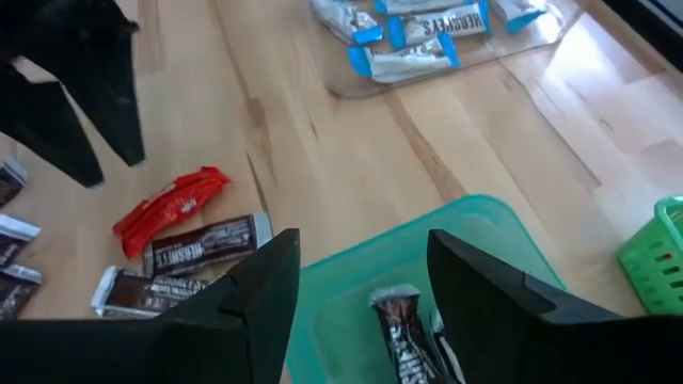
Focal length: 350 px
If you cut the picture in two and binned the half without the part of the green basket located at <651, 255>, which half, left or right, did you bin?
left
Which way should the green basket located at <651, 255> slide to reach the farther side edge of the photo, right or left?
left
